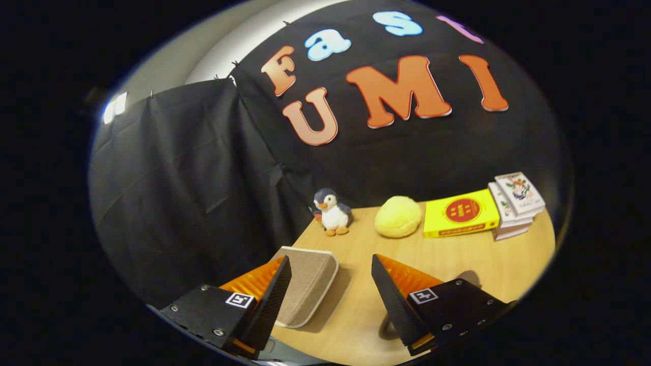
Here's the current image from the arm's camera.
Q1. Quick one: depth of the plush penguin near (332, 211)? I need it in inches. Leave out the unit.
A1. 27.7

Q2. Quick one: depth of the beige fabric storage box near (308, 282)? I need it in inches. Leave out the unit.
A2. 12.6

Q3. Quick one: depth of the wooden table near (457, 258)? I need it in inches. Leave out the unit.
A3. 13.8

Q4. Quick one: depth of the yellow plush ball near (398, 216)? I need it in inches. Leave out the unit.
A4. 21.0

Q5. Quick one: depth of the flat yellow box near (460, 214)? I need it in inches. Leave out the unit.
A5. 17.9

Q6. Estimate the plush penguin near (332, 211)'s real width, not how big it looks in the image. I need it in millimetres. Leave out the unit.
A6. 126

